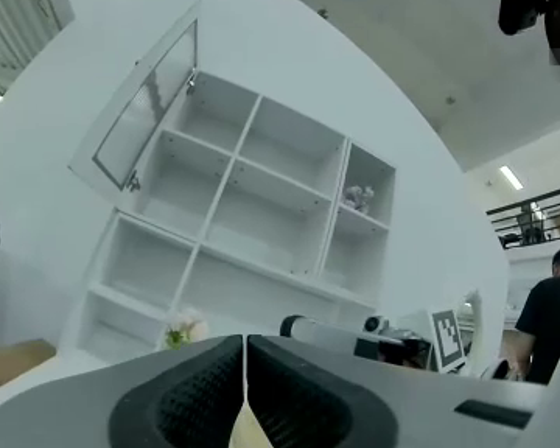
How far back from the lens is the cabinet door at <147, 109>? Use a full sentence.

By my estimate, the cabinet door at <147, 109> is 57.3 cm from the camera.

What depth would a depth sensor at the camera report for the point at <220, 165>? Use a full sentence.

Seen from the camera, the point at <220, 165> lies at a depth of 88.5 cm.

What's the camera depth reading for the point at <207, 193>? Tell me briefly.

The point at <207, 193> is at a depth of 99.4 cm.

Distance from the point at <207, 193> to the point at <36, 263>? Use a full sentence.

A straight line from the point at <36, 263> to the point at <207, 193> would be 84.3 cm long.

